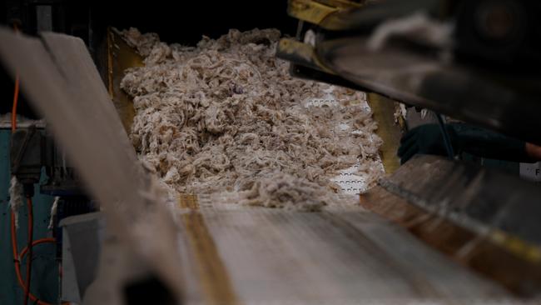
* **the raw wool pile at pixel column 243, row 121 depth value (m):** 3.504
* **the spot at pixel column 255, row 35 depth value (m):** 4.055
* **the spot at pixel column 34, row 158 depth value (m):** 3.106
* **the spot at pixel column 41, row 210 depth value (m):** 3.628
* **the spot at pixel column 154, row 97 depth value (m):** 3.595
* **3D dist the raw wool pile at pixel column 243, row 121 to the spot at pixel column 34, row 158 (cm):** 94.2
